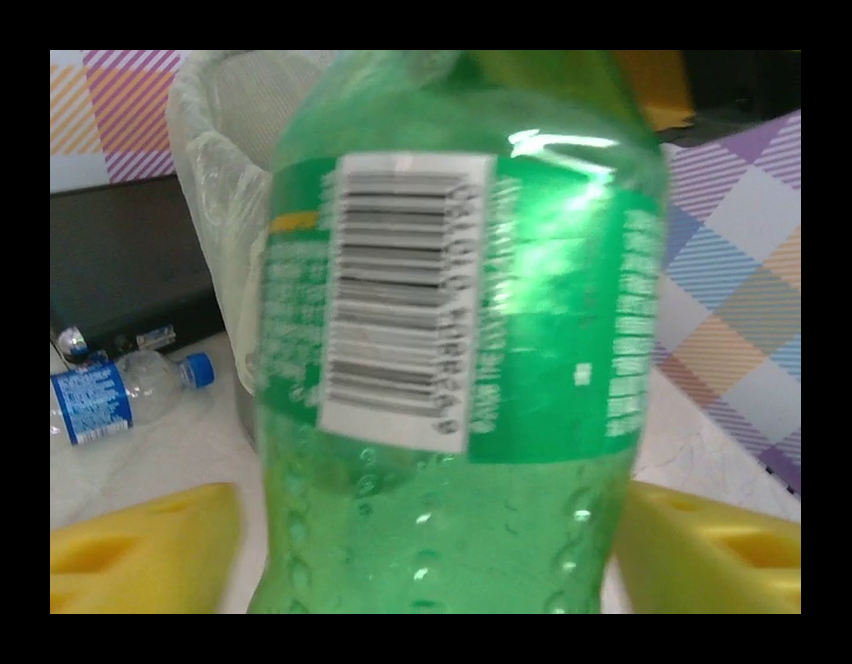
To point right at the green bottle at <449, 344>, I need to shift 0.1 inches right and 1.7 inches up.
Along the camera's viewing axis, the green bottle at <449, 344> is 2.6 inches out.
